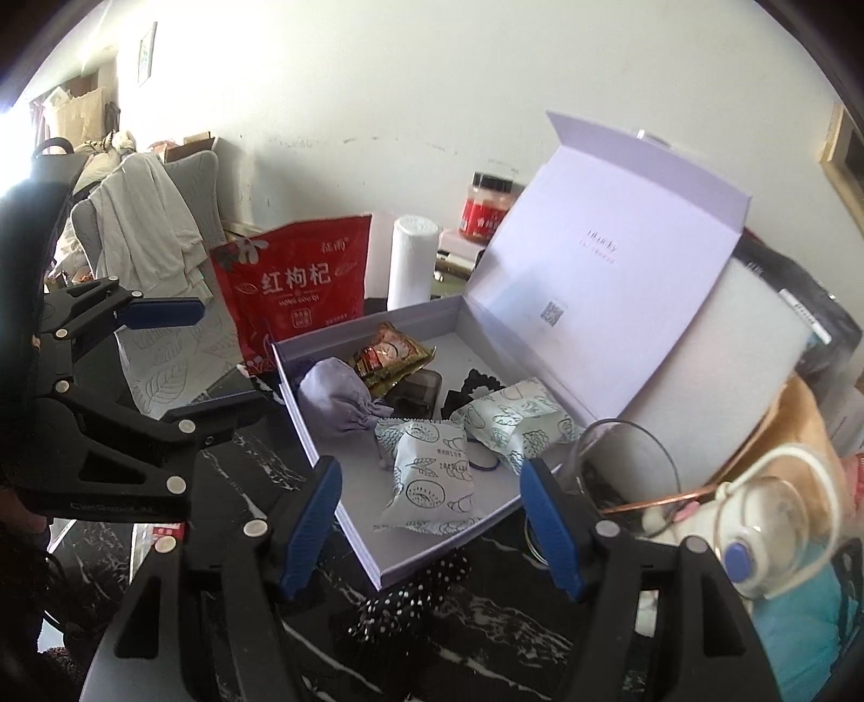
Which way should the open white box near [295, 400] be pushed to move it toward the middle of the photo, right or left?
A. left
B. right

B

Would a gripper nudging the open white box near [295, 400] straight to the image's vertical midline push it left or right?
A. left
B. right

B

